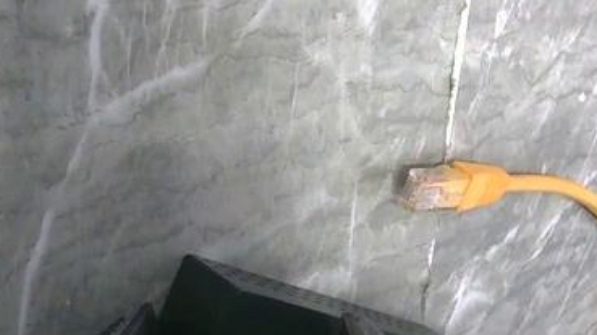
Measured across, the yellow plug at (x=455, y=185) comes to fourteen millimetres.
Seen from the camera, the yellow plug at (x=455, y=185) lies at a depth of one hundred eighty-six millimetres.
